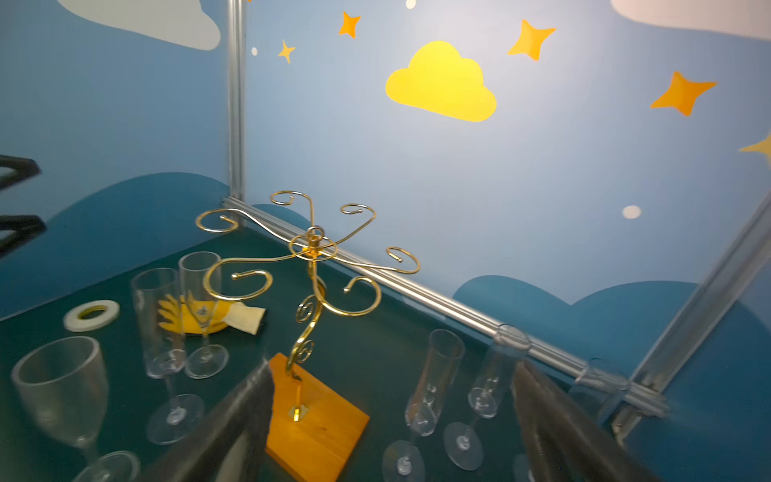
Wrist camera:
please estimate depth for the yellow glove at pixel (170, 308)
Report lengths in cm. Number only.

35.6

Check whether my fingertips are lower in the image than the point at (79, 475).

no

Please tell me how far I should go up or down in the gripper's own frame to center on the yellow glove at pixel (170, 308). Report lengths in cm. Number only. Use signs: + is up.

-16.3

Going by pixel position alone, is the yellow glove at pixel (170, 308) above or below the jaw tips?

above

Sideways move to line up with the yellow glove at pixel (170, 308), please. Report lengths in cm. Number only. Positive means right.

-28.8

